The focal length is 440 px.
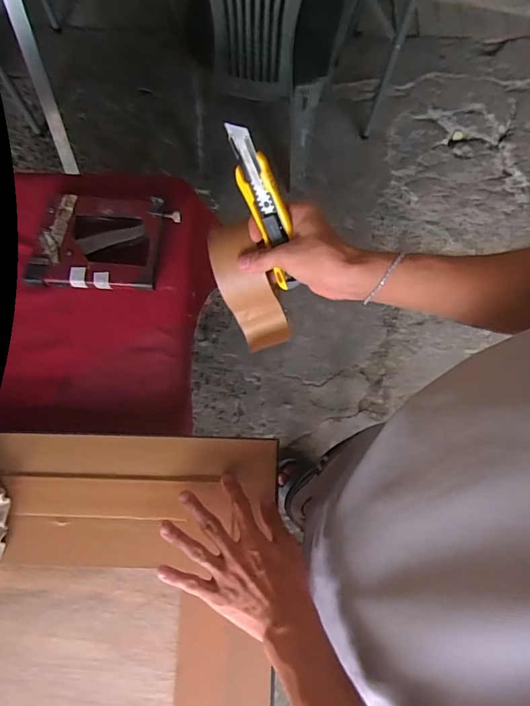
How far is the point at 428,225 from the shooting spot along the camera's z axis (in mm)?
1502

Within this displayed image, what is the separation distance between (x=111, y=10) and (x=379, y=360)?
1701mm

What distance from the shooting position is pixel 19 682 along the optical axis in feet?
1.46

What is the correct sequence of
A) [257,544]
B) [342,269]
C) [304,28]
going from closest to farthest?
[342,269], [257,544], [304,28]

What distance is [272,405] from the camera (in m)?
1.31

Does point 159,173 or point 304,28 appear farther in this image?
point 159,173

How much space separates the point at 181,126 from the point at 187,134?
0.03 meters

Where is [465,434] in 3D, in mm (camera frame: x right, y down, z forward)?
(123, 50, 274)

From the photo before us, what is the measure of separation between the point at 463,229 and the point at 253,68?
0.87m

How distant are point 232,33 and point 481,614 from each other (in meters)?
1.16

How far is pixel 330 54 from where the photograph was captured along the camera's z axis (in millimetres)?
1362

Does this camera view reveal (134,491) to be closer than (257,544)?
No

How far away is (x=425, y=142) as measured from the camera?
160.4cm

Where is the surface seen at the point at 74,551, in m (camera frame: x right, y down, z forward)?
(-0.204, 0.213, 0.475)

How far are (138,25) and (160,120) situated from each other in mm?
541

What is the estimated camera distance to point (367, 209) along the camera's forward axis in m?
1.51

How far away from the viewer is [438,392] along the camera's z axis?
1.119 feet

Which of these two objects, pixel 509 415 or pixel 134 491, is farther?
pixel 134 491

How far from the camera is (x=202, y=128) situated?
52.19 inches

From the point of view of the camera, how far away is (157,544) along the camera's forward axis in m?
0.48

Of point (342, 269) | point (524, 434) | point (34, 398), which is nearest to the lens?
point (524, 434)

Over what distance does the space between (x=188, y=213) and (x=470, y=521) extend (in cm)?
53.1

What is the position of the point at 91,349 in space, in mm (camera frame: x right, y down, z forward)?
(-220, -4, 565)
